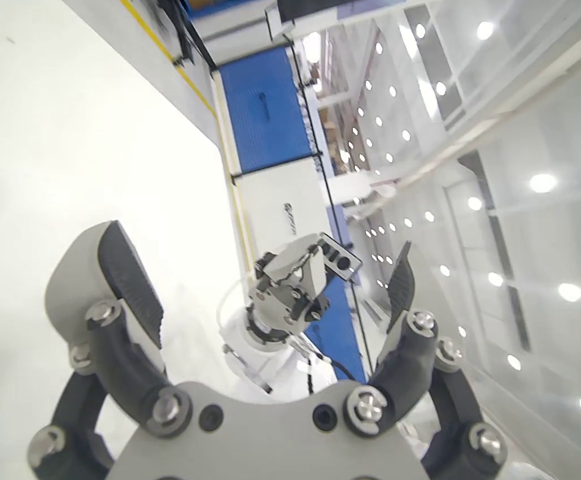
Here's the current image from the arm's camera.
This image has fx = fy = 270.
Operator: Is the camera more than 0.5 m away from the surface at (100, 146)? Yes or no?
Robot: No.
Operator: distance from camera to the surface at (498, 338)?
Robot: Depth: 4.28 m.
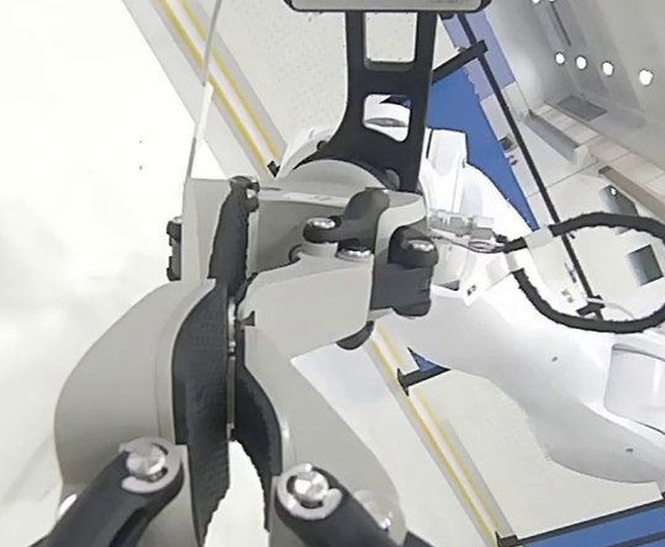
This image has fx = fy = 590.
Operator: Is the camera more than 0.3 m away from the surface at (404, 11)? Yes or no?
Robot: No.
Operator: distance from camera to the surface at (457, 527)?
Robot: Depth: 3.67 m.
